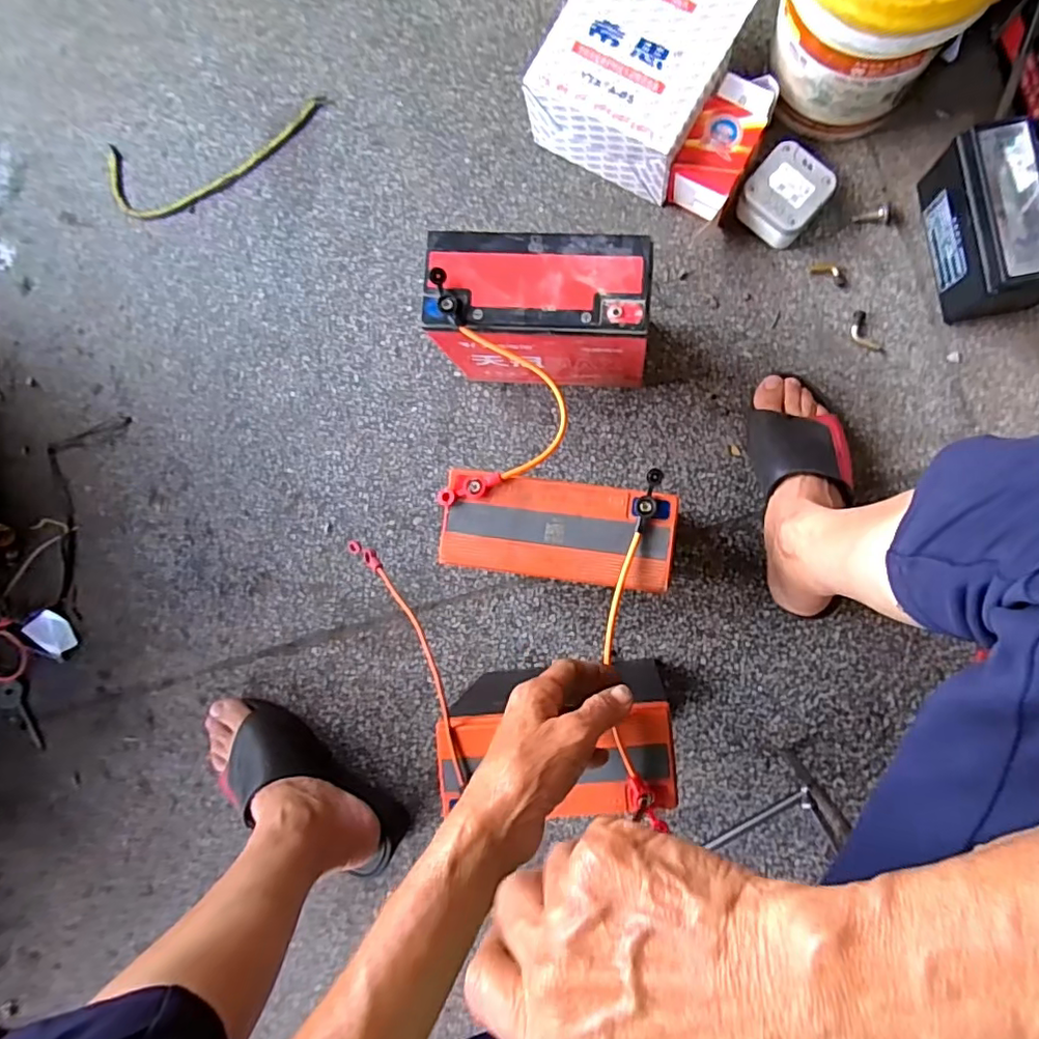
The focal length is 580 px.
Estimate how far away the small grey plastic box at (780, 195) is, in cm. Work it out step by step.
Edges: (815, 157), (751, 232)
Real size ≈ 9.9 cm
Size in the image = √((815 - 751)² + (232 - 157)²) = 99 px
Distance = focal length · real size / size in the image = 580 · 9.9 / 99 = 58.0 cm
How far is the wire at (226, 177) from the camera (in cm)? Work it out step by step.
Edges: (107, 157), (324, 106)
Real size ≈ 25.3 cm
Size in the image = √((324 - 107)² + (157 - 106)²) = 223 px
Distance = focal length · real size / size in the image = 580 · 25.3 / 223 = 65.8 cm
